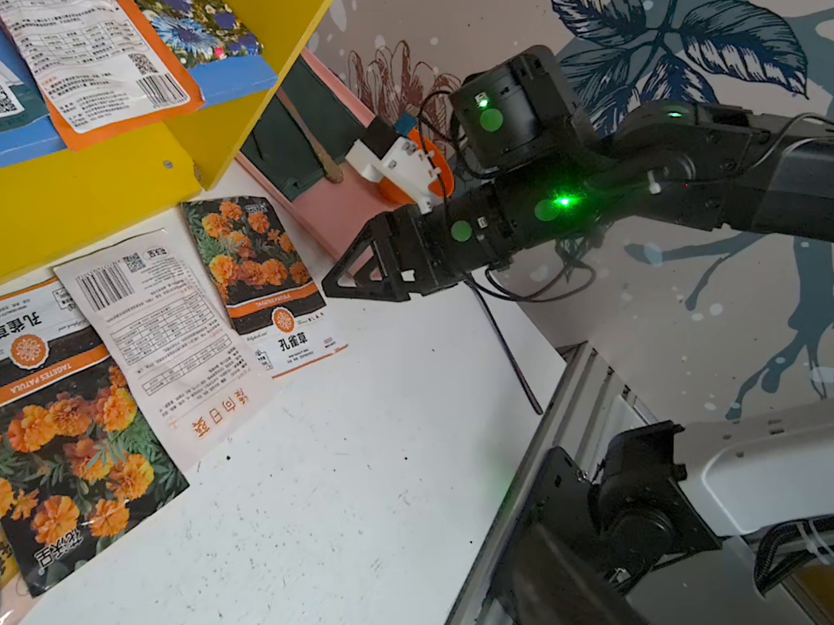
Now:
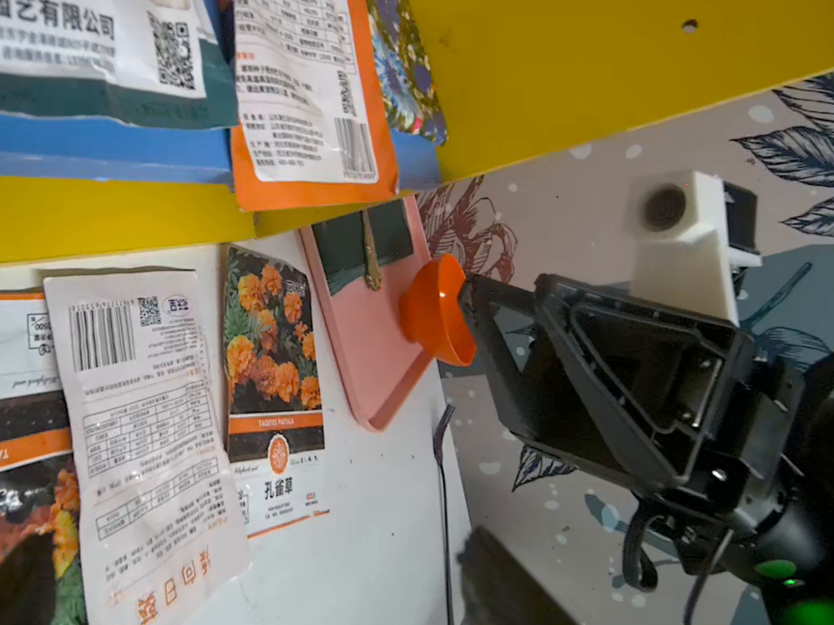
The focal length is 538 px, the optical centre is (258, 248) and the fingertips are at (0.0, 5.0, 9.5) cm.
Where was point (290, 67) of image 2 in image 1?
[87, 70]
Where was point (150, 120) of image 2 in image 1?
out of view
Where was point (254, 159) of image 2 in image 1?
[72, 125]
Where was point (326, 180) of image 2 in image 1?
[136, 115]
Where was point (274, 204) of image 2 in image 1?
[96, 142]
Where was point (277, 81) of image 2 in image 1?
[77, 81]
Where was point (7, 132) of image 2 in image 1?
out of view
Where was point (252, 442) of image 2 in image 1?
[256, 318]
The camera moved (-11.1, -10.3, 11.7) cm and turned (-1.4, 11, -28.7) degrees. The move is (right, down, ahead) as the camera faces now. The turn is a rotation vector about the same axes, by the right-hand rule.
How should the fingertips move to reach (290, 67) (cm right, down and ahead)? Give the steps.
In image 1: (87, 70)
Lens distortion: small
Without the rotation = (87, 70) rotated by (1.4, -11, 28.7) degrees = (89, -48)
Disparity in x = 89 - 290 = -201 px
Pixels from centre = 89 - 258 = -169 px
Depth = (focal length × move right - pixels from centre × move ahead) / disparity = (538 × (-11.1) - (-169) × 11.7) / (-201) = (-5971.8 - (-1977.3)) / (-201) = -3994.5 / (-201) = 19.9 cm
Right of the camera ≈ 1.2 cm
Down from the camera ≈ -6.3 cm
Offset = (right, down, depth) - fingertips = (1.2, -6.3, 19.9) - (0.0, 5.0, 9.5) = (1.2, -11.3, 10.4) cm
Would closing now pinch that exact spot? no
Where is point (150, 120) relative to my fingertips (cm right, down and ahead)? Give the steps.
In image 1: out of view, so can't triangulate
Estimated depth ≈ 12.6 cm
Right of the camera ≈ -2.5 cm
Down from the camera ≈ -2.8 cm
Offset = (right, down, depth) - fingertips = (-2.5, -2.8, 12.6) - (0.0, 5.0, 9.5) = (-2.5, -7.8, 3.1) cm
Would closing now pinch that exact spot? no
